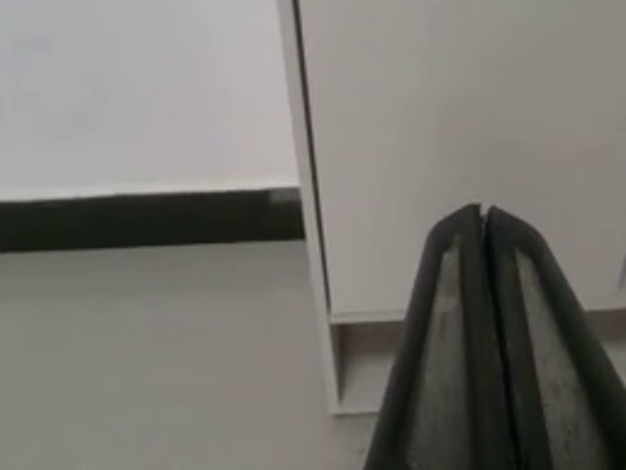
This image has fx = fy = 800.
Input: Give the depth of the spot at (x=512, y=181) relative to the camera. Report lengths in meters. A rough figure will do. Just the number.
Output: 0.55
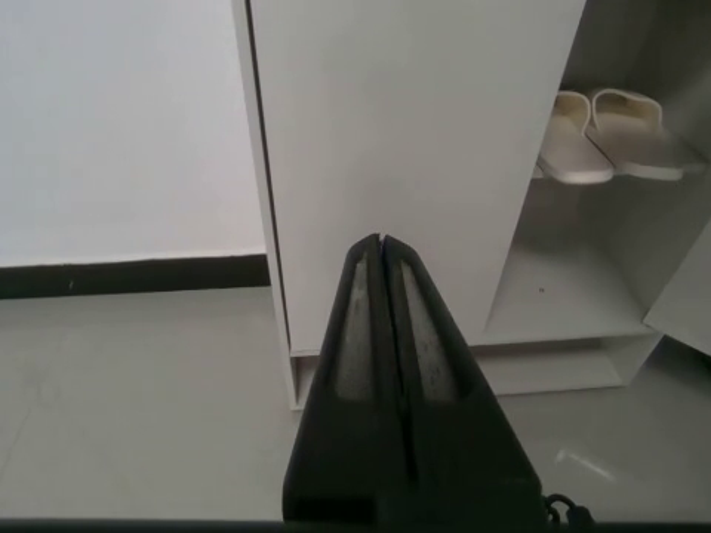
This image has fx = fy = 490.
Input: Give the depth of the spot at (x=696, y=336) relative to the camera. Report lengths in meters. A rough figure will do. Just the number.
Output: 0.59
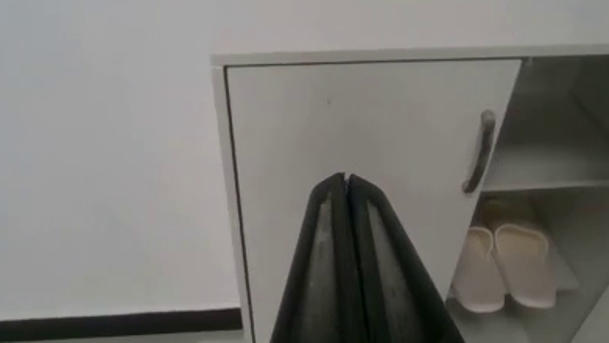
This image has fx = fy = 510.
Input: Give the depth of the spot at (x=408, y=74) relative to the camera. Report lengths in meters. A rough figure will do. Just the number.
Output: 0.41
